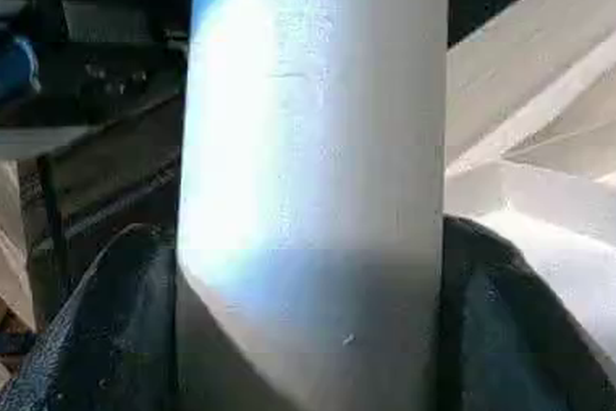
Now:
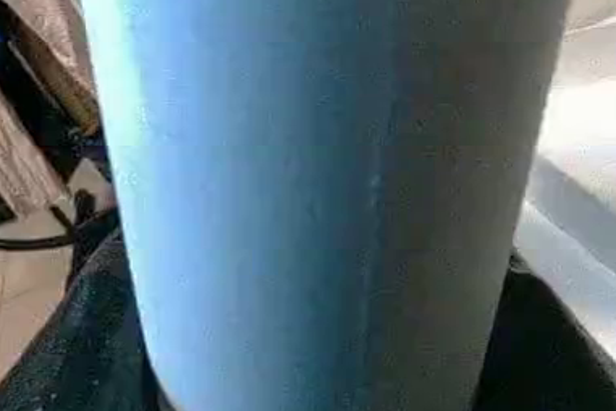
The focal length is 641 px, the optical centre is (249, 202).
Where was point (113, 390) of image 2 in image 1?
on the gripper
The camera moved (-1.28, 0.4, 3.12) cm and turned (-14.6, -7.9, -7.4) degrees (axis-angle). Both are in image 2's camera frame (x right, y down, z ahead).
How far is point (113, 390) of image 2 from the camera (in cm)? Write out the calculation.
In image 1: it moves with the camera, so can't triangulate
Depth by eye: about 6.7 cm
